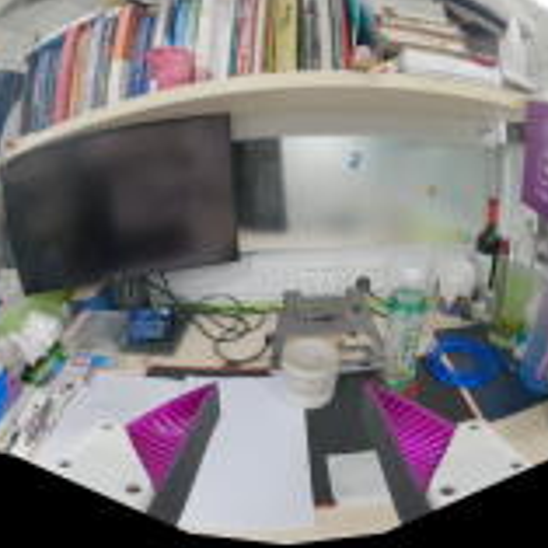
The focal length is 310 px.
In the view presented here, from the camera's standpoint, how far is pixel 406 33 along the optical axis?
1.093ft

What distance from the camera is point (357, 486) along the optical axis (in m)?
0.30

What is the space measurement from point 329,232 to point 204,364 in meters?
0.41

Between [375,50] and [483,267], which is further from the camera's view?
[483,267]

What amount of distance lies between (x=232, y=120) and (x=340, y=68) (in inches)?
11.98

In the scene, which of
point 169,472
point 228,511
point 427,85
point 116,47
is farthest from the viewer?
point 116,47

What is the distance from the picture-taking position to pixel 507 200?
55.1 centimetres

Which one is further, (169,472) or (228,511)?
(228,511)

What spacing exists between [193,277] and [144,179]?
0.28 metres

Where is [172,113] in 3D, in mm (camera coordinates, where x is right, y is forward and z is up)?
(-186, 476, 288)

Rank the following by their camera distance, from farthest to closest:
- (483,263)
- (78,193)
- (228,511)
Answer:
(483,263) → (78,193) → (228,511)

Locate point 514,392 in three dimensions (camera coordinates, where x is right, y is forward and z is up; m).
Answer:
(0.416, 0.372, -0.212)

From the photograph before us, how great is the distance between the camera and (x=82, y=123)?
0.41 m

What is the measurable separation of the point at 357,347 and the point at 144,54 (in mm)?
714

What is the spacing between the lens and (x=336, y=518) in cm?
26.5

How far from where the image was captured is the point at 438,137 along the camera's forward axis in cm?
57.6

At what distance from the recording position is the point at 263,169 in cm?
66.8

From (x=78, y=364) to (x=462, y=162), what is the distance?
3.214 feet

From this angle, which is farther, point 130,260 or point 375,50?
point 130,260

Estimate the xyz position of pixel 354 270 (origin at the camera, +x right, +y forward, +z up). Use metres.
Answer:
(0.187, 0.696, 0.008)

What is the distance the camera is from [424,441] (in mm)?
92

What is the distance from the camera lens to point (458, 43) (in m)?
0.32

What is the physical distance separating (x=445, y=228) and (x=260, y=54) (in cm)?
58.4
